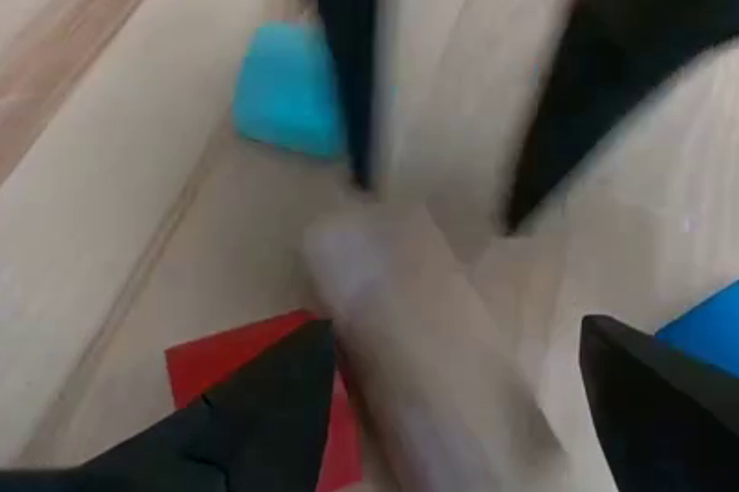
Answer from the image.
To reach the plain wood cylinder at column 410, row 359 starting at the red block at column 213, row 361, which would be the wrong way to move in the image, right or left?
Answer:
Left.
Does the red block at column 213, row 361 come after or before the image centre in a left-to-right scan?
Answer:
Before.
